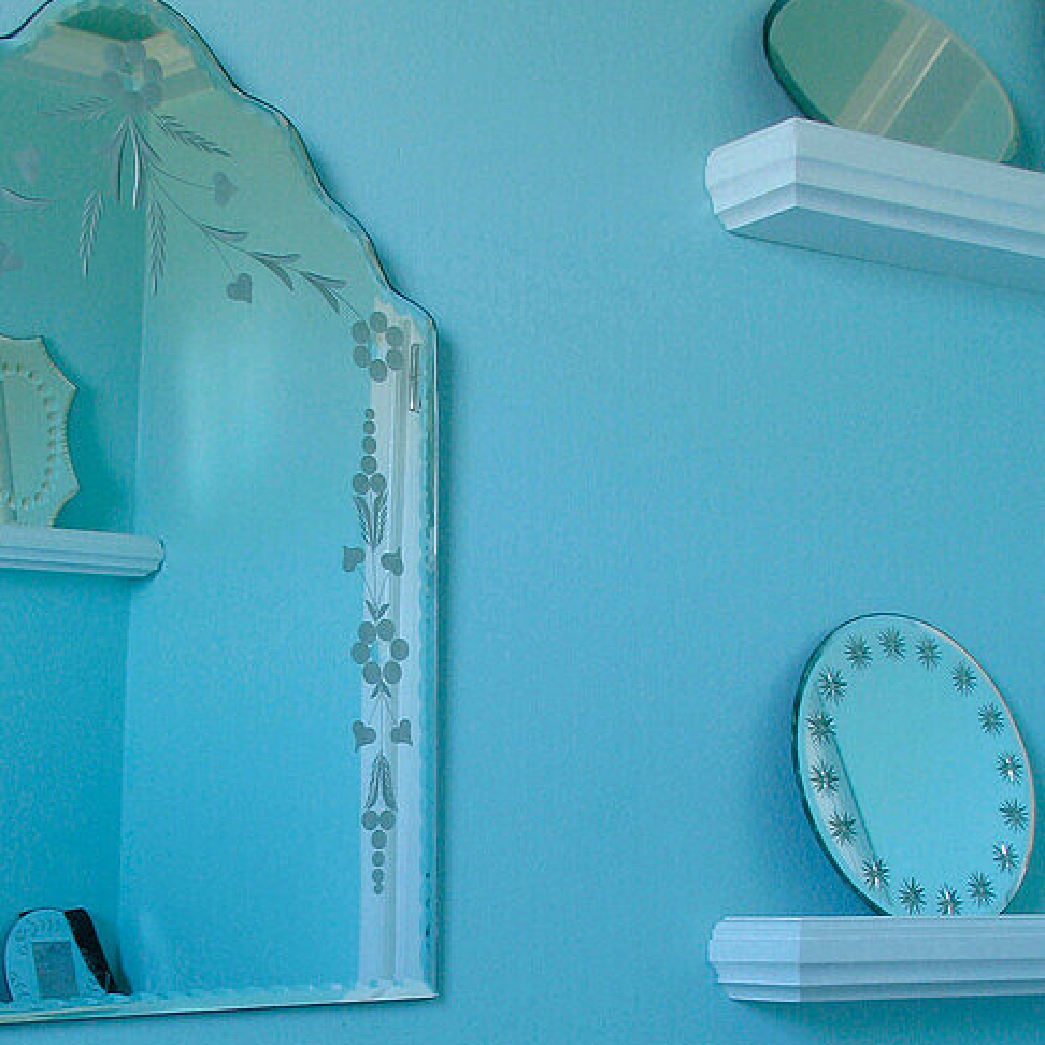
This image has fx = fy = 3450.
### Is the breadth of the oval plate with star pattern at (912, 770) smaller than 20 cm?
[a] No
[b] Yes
[b]

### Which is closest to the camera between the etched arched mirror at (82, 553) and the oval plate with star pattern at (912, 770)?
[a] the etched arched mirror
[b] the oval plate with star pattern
[a]

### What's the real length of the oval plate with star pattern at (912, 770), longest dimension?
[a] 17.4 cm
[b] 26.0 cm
[a]

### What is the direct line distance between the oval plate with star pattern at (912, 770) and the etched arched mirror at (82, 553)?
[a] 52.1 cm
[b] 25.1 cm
[a]

